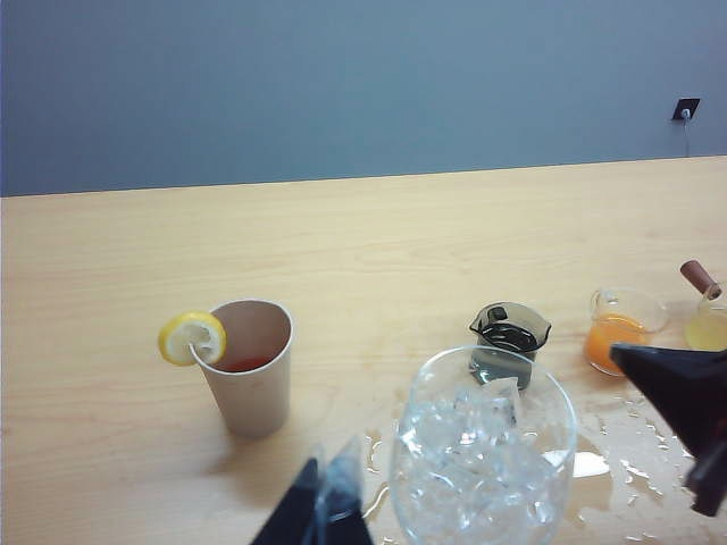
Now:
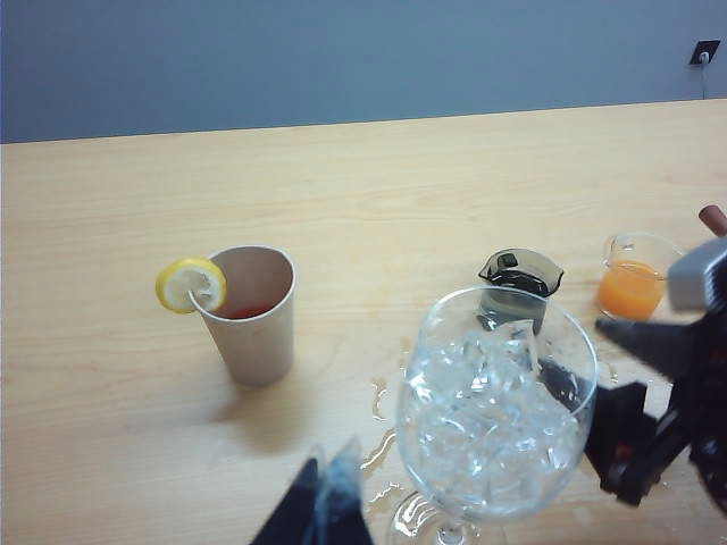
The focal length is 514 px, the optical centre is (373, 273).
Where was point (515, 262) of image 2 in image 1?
[505, 316]
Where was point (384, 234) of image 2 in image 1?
[379, 286]
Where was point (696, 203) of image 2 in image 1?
[679, 258]
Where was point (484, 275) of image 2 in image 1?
[475, 328]
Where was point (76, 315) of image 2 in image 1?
[76, 366]
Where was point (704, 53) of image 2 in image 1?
[686, 110]
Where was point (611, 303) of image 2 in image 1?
[599, 356]
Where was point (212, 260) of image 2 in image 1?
[213, 314]
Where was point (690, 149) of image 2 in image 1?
[670, 205]
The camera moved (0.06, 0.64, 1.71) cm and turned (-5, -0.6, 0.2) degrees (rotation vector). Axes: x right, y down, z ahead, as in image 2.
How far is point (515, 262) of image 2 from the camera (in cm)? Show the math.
Match in image 1: (505, 316)
Lens distortion: small
Corrected for the turn = (505, 316) rotated by (5, 0.6, -0.2) degrees = (510, 271)
Parallax in y = 271 - 262 = 9 px, too small to triangulate
Depth ≈ 44.3 cm
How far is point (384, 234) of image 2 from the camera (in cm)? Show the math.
Match in image 1: (379, 286)
Lens distortion: small
Corrected for the turn = (379, 286) rotated by (5, 0.6, -0.2) degrees = (384, 241)
Parallax in y = 241 - 234 = 7 px, too small to triangulate
Depth ≈ 54.2 cm
